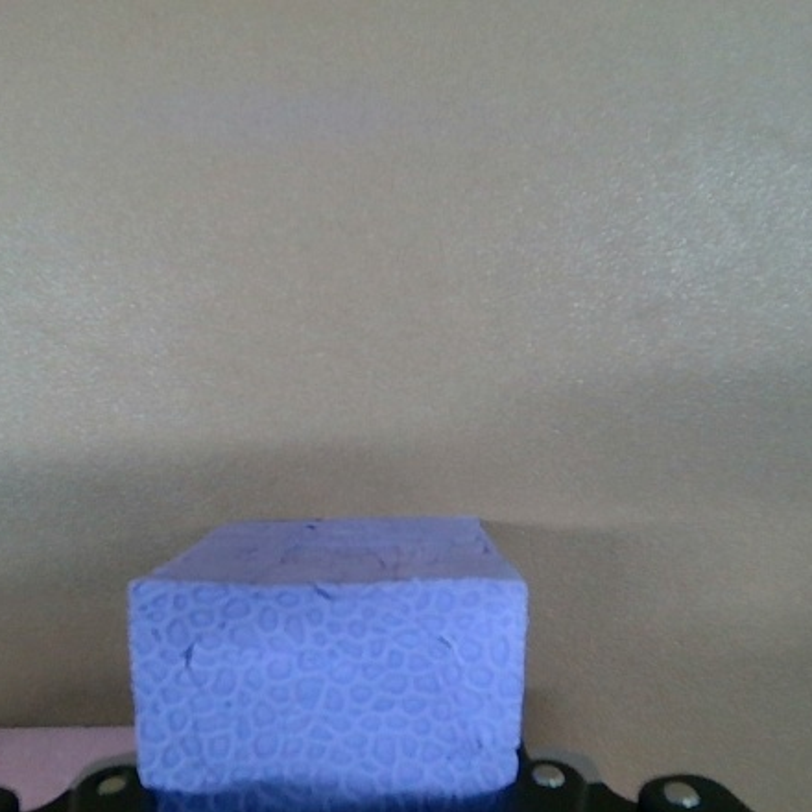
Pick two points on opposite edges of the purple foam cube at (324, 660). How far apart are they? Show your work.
Physical size ≈ 5.7 cm
Endpoints: (131, 660), (523, 660)
Size in pixels = 523 - 131 = 392 px
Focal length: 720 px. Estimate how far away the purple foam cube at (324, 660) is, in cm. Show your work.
Depth = focal length × physical size / size in pixels = 720 × 5.7 / 392 = 10.5 cm
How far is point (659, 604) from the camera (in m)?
0.163
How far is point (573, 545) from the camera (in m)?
0.163
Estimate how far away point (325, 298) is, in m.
0.161
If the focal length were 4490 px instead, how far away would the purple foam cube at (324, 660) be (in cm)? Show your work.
Depth = focal length × physical size / size in pixels = 4490 × 5.7 / 392 = 65.3 cm
